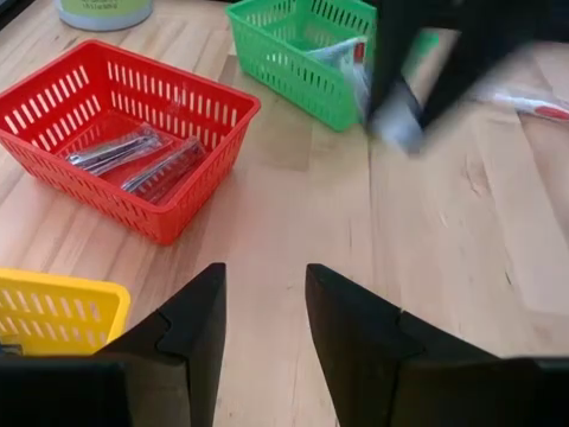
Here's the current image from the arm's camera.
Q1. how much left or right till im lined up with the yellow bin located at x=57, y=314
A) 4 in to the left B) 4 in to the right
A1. A

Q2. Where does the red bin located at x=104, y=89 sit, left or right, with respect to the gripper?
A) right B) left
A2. B

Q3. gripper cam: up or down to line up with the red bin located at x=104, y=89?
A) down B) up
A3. B

